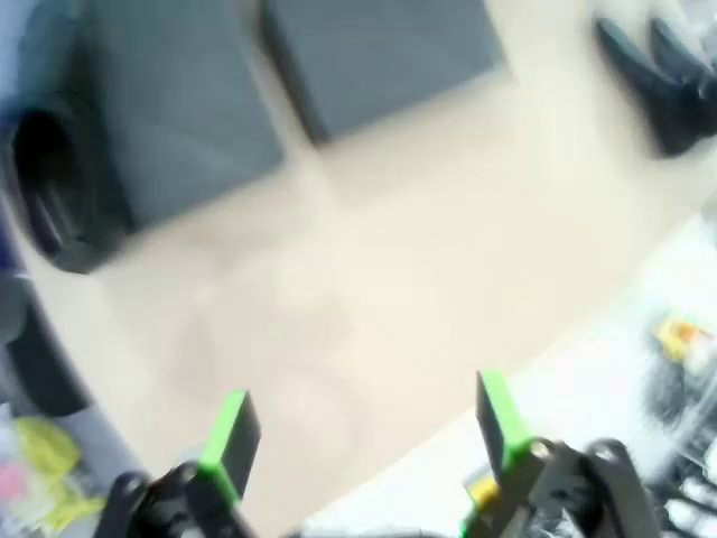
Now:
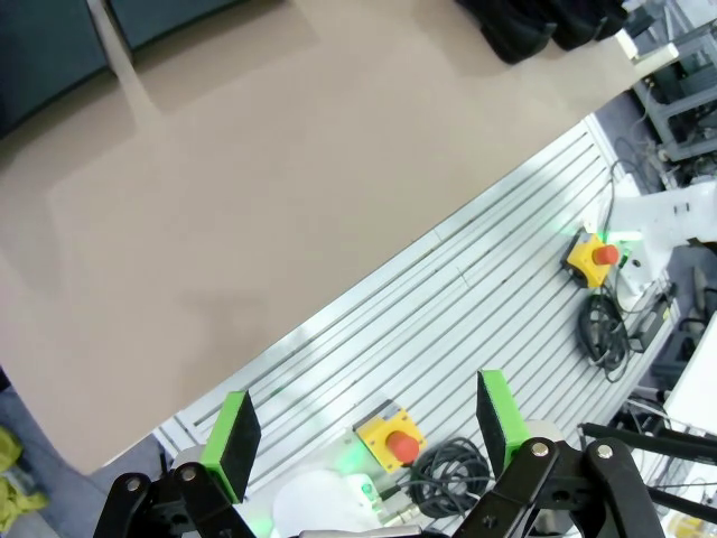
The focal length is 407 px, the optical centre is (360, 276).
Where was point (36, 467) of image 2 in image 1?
[95, 469]
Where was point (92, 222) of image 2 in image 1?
[261, 330]
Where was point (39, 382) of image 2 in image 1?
hidden
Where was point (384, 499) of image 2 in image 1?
out of view
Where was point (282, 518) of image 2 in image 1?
out of view
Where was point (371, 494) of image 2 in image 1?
out of view
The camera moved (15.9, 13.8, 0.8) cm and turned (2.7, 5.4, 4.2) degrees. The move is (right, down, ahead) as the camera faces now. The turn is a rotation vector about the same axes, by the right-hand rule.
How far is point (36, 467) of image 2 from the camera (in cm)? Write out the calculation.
Match in image 1: (95, 469)
Lens distortion: too large to triangulate
Depth by eye ≈ 103.9 cm
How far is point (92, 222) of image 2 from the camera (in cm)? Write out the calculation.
Match in image 1: (261, 330)
Lens distortion: too large to triangulate
Depth by eye ≈ 37.0 cm
